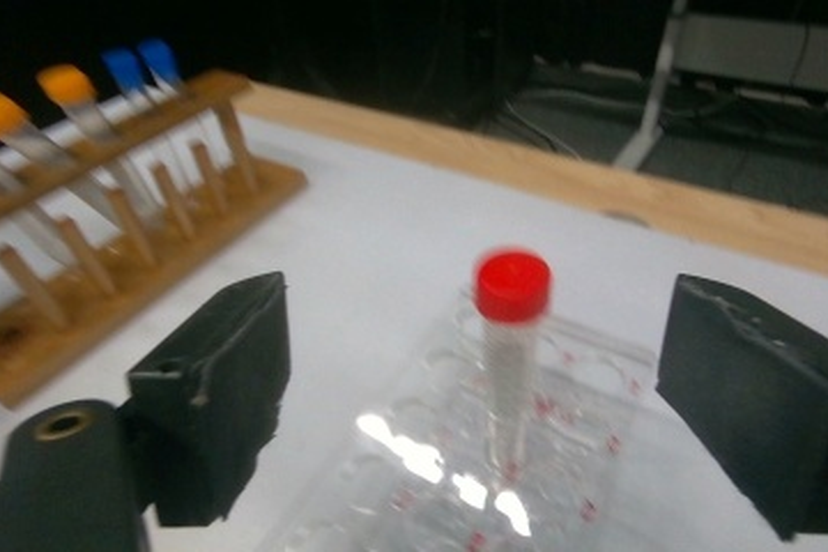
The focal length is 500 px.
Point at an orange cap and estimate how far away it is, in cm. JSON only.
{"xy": [65, 83], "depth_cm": 27.2}
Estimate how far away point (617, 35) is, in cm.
191.8
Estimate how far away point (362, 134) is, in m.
0.509
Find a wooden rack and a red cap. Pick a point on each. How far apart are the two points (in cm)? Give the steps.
Wooden rack: at (14, 348), depth ~ 27.7 cm
Red cap: at (516, 270), depth ~ 13.5 cm
Gap in the image plane ~ 25.7 cm
Depth gap = 27.7 - 13.5 = 14.2 cm
Straight-line distance = sqrt(gap in the image plane**2 + depth gap**2) = sqrt(25.7**2 + 14.2**2) = 29.4 cm
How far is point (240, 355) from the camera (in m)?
0.071
